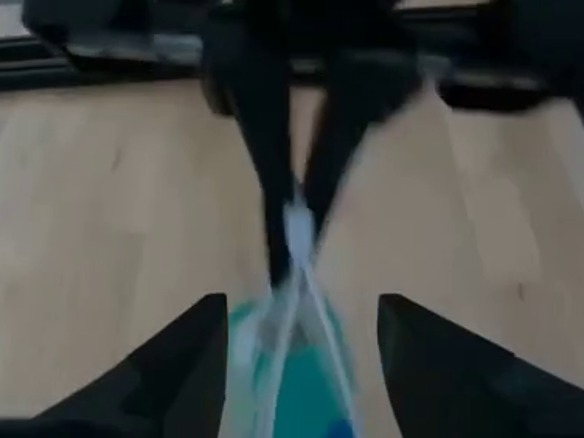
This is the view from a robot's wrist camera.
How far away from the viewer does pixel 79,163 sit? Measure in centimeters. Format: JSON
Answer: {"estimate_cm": 45.8}
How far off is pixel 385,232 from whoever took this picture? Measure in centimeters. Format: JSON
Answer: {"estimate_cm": 39.7}
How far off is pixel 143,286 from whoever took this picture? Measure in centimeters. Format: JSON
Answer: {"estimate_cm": 37.4}
